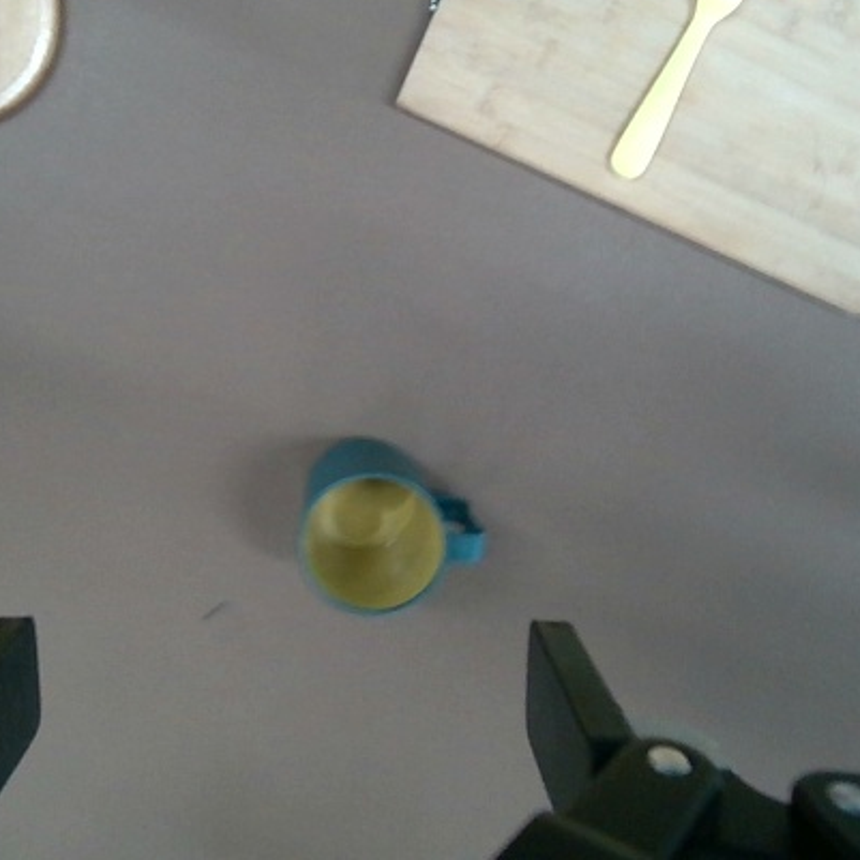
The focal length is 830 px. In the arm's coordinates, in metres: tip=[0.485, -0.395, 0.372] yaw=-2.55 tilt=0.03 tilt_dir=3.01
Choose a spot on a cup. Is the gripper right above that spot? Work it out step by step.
Cup: pixel (382, 537)
Going straight down, the gripper lands at: (305, 387)
Offset right in the image ≈ 0.047 m
Offset up in the image ≈ -0.093 m
Image right, in the arm's axes = (cos(yaw), sin(yaw)) = (cos(-2.55), sin(-2.55)) = (-0.830, -0.558)
Image up, in the arm's axes = (-sin(yaw), cos(yaw)) = (0.558, -0.830)
Move = offset right · image right + offset up · image up = 0.047 · (-0.830, -0.558) + (-0.093) · (0.558, -0.830) = (-0.091, 0.051) m
Goal = tip + move = (0.485, -0.395) + (-0.091, 0.051) = (0.394, -0.344) m
Distance to move = √((-0.091)² + 0.051²) = 0.104 m
Lined up (within 0.02 m)? 0.104 ≥ 0.02, so no
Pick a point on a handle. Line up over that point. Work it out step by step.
Handle: pixel (640, 140)
Going straight down, the gripper lands at: (305, 387)
Offset right in the image ≈ 0.206 m
Offset up in the image ≈ 0.151 m
Image right, in the arm's axes = (cos(yaw), sin(yaw)) = (cos(-2.55), sin(-2.55)) = (-0.830, -0.558)
Image up, in the arm's axes = (-sin(yaw), cos(yaw)) = (0.558, -0.830)
Move = offset right · image right + offset up · image up = 0.206 · (-0.830, -0.558) + 0.151 · (0.558, -0.830) = (-0.087, -0.240) m
Goal = tip + move = (0.485, -0.395) + (-0.087, -0.240) = (0.398, -0.635) m
Distance to move = √((-0.087)² + (-0.240)²) = 0.255 m
Lined up before the move (within 0.02 m)? 0.255 ≥ 0.02, so no
